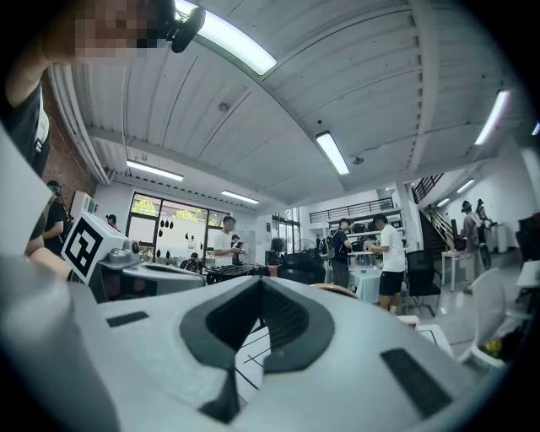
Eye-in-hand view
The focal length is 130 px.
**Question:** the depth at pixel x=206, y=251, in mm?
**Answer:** 4380 millimeters

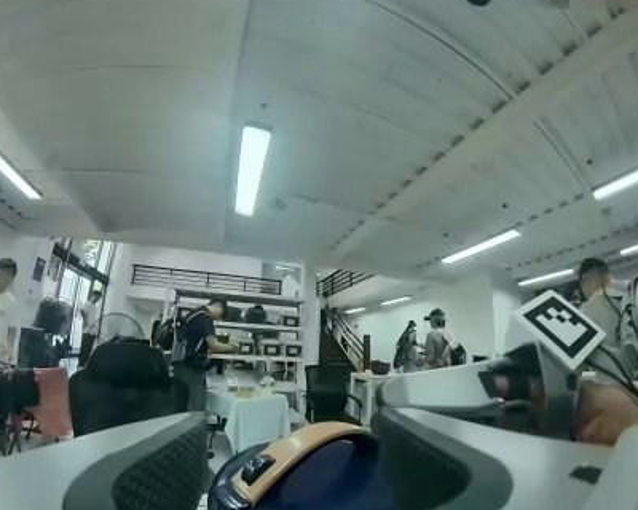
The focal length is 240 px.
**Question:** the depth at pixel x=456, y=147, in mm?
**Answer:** 2069 millimeters

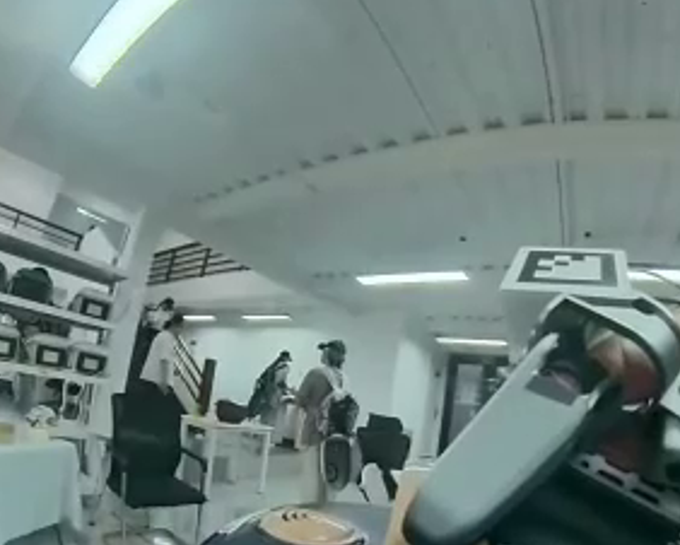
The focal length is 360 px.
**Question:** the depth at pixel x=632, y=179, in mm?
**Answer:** 2174 millimeters

